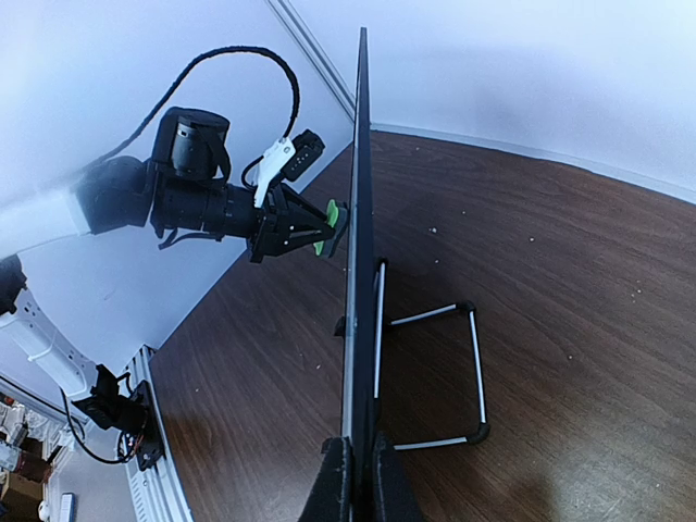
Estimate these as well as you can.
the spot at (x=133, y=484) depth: 0.484 m
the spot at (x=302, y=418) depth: 0.420 m
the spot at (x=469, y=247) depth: 0.450 m
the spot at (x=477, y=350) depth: 0.359 m
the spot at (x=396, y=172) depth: 0.633 m
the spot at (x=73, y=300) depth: 0.617 m
